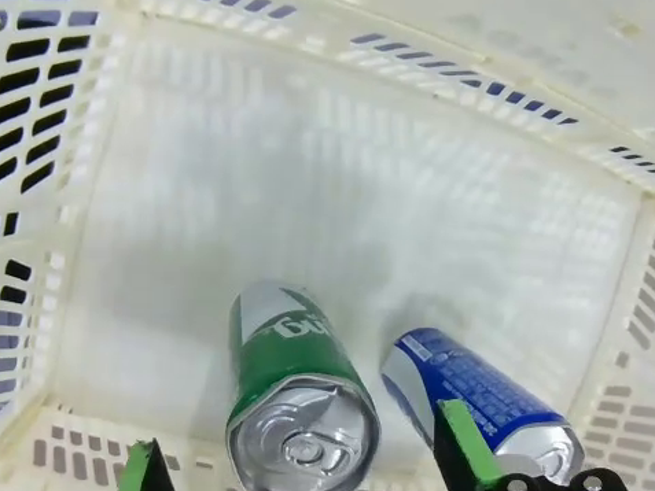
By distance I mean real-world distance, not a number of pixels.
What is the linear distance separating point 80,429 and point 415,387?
0.614 feet

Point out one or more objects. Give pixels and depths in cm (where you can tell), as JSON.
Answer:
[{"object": "Shopping basket", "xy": [258, 139], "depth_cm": 26.1}, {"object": "blue can", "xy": [470, 392]}, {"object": "green can", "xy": [298, 392], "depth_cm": 14.8}]

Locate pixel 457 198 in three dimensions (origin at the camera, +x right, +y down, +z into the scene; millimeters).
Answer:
(76, -28, 283)

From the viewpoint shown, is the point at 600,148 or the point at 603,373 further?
the point at 603,373

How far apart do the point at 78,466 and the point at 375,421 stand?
0.161 metres

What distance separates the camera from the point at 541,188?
291 mm

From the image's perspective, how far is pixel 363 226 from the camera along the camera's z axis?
0.276 metres

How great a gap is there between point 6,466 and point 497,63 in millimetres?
286

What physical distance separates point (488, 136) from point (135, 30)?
0.207 meters

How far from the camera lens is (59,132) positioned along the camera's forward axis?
0.194 metres

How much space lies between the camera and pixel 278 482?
149 millimetres

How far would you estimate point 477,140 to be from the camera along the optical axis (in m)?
0.279

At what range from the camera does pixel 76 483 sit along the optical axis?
19.8 cm

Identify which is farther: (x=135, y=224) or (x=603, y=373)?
(x=603, y=373)

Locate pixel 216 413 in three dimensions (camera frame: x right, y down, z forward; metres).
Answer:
(-0.066, 0.099, 0.277)

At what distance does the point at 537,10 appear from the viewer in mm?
130

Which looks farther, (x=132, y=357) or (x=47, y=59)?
(x=132, y=357)

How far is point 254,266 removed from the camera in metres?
0.270
